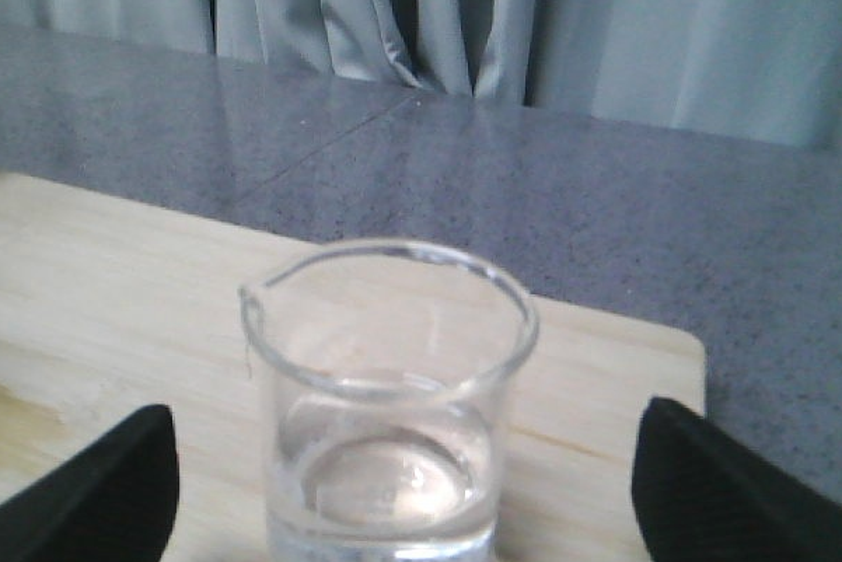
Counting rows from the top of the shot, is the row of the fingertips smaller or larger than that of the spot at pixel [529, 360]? Larger.
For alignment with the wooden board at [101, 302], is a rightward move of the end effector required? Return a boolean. False
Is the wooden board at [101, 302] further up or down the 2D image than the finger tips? Up.
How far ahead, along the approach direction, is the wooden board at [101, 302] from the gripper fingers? 10.4 cm.
